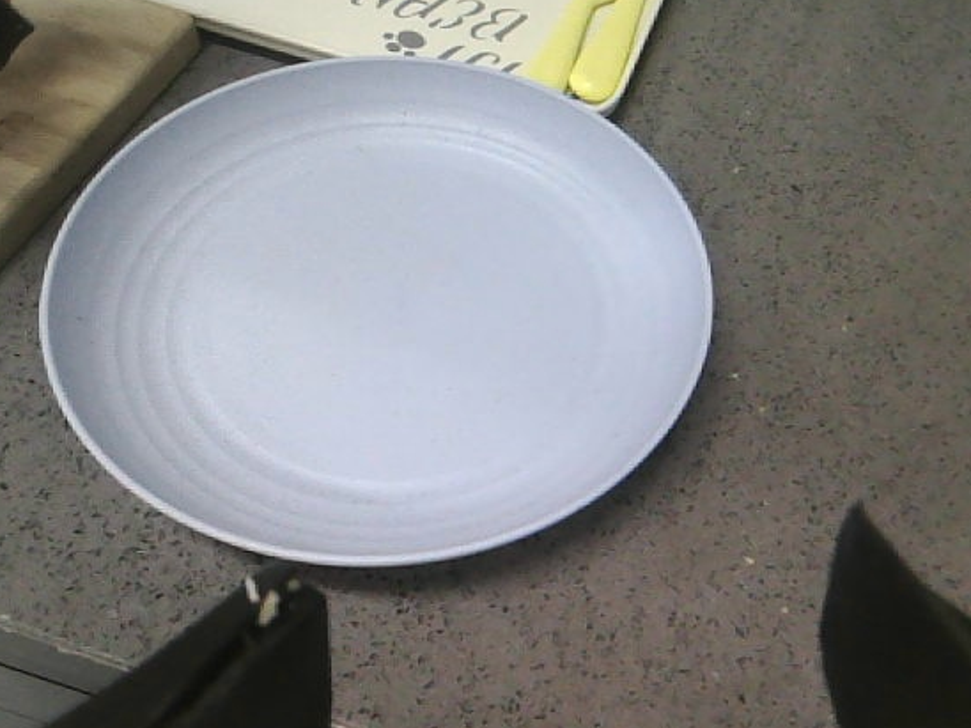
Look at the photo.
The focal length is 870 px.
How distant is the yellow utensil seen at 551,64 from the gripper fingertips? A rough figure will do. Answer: 0.35 m
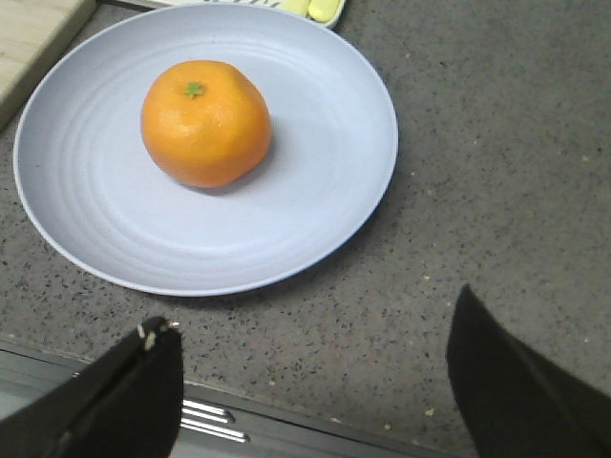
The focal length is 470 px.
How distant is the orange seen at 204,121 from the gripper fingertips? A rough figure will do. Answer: 0.17 m
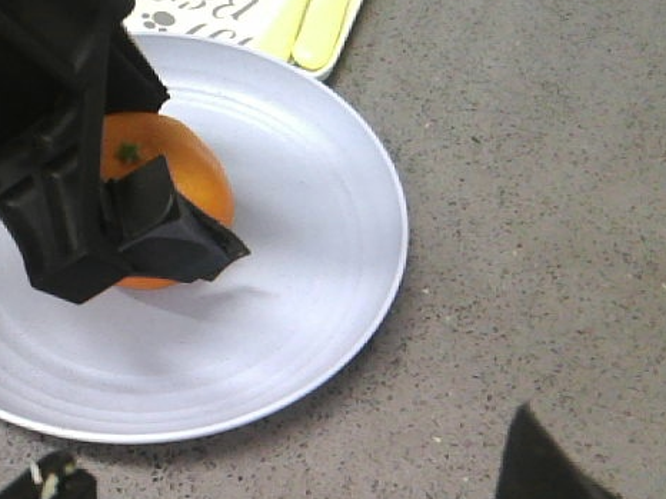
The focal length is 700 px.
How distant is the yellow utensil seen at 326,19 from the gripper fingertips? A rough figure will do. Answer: 0.37 m
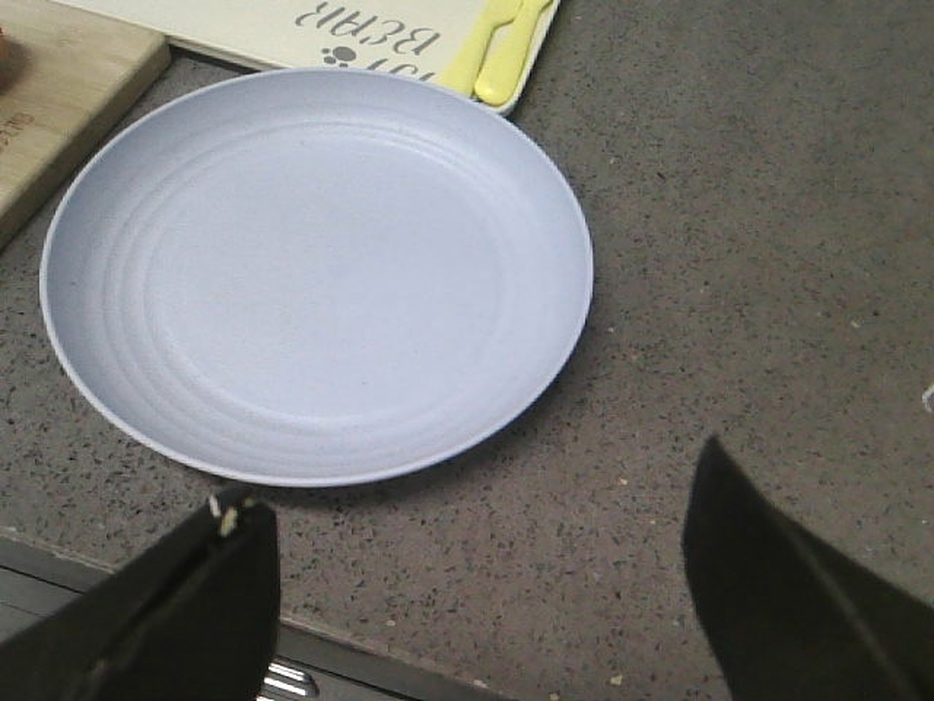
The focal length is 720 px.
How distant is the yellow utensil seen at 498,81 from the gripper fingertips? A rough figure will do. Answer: 0.34 m
